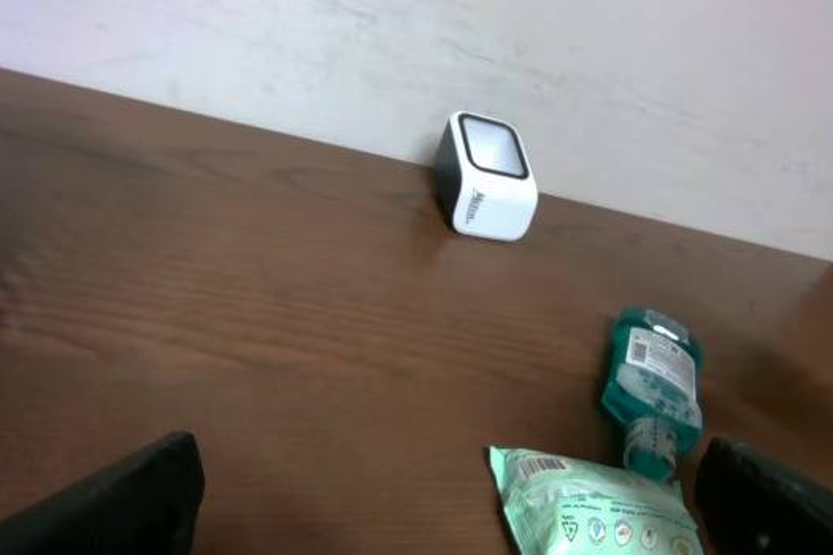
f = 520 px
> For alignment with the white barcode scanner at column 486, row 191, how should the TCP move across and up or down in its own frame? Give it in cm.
3.7 cm to the right, 6.6 cm down
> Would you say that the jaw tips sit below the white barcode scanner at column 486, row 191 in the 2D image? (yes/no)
yes
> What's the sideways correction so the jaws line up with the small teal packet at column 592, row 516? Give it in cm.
7.5 cm to the right
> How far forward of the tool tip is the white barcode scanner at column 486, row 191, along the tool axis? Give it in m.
~0.407 m
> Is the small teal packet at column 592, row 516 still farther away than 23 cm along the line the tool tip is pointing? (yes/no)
no
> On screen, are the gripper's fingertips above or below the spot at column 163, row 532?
above
